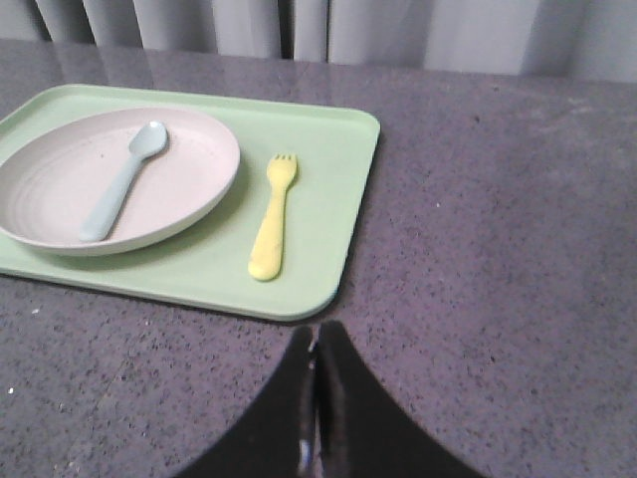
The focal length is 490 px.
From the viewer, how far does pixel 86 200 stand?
1.330ft

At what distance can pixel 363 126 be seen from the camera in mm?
490

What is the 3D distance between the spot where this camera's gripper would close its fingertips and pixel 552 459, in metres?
0.193

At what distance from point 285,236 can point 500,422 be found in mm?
191

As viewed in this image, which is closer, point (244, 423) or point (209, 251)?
point (244, 423)

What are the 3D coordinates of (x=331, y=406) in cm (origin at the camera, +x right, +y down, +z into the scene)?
(0.3, 2.9, 7.9)

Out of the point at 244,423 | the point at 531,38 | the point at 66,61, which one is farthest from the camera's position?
the point at 66,61

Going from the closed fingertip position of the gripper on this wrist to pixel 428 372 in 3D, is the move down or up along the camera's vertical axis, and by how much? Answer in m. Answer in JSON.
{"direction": "down", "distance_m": 0.052}

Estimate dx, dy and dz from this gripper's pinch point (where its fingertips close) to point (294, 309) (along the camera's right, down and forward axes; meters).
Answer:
(-0.017, 0.021, 0.200)

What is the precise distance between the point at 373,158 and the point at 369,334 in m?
0.199

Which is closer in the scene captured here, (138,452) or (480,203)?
(138,452)

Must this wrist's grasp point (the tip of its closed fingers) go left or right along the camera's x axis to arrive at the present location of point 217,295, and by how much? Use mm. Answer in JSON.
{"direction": "left", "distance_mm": 69}

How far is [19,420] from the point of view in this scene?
0.270 meters

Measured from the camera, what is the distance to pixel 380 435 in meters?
0.070

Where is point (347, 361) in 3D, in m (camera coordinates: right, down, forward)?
(0.006, 0.025, 0.093)

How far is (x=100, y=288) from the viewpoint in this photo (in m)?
0.333

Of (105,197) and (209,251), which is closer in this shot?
(209,251)

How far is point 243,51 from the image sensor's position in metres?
0.649

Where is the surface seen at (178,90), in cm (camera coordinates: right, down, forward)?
(-15.9, -15.9, 57.1)

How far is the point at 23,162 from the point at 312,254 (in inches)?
10.53

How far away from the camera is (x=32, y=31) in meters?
0.707

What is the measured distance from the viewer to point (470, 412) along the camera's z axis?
0.873 ft

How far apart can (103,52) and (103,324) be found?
46.7cm

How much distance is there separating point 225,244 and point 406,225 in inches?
5.53

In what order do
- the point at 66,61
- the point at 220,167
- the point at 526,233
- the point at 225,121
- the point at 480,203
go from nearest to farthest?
the point at 526,233, the point at 480,203, the point at 220,167, the point at 225,121, the point at 66,61

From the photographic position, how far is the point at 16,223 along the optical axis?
373mm

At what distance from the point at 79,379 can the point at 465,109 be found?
1.427 feet
